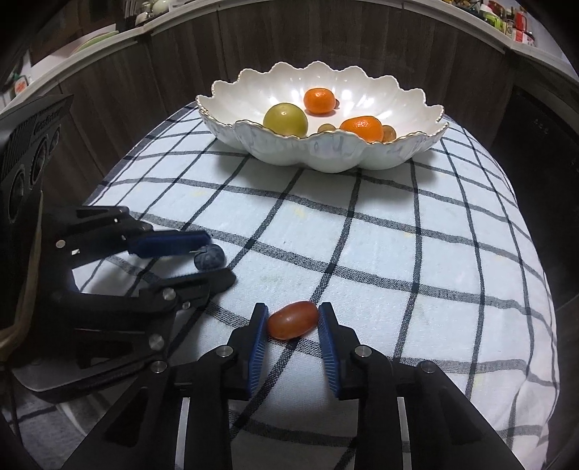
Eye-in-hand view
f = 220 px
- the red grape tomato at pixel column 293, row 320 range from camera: 4.4 in
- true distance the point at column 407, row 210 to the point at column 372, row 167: 1.9 in
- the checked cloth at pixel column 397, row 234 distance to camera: 6.3 in
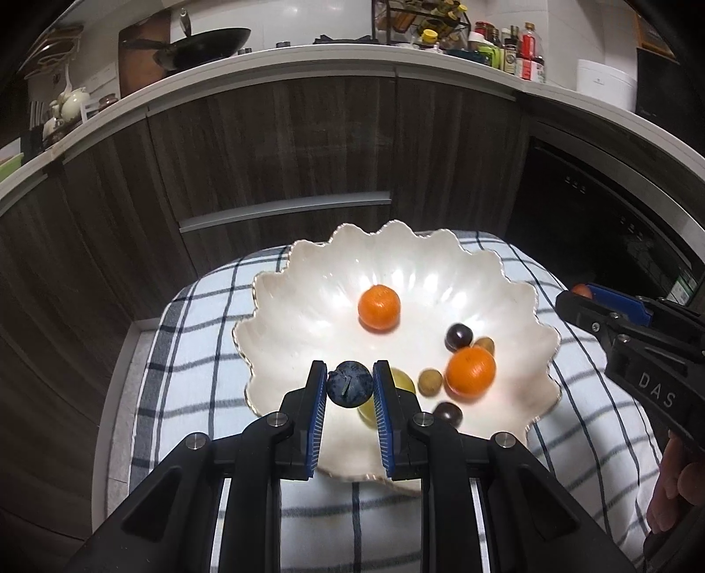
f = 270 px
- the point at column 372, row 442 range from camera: 7.7 in
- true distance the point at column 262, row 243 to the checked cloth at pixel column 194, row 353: 19.9 in
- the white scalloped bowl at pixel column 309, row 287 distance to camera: 11.3 in
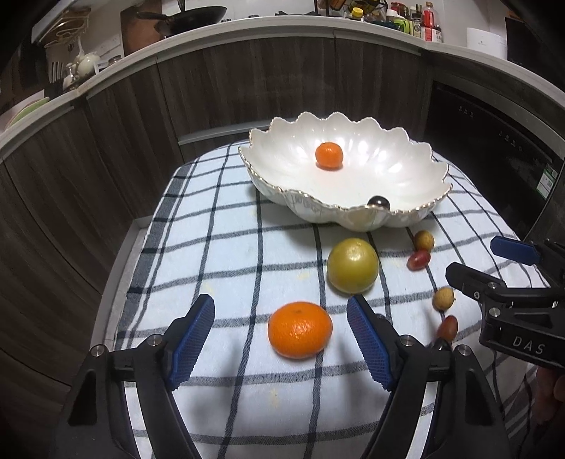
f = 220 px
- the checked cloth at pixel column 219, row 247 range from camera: 9.3 in
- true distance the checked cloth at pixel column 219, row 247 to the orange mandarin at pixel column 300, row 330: 5.5 in
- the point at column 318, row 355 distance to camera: 6.0 in
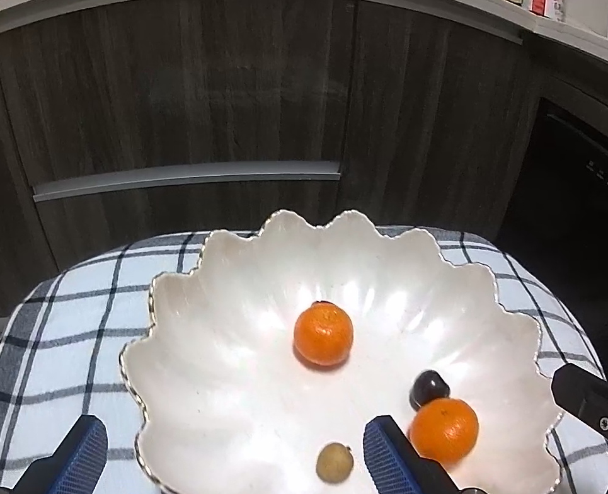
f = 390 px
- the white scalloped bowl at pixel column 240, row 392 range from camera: 9.9 in
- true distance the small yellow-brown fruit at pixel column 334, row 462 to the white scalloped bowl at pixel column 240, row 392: 3.4 in
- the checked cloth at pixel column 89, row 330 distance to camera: 11.0 in
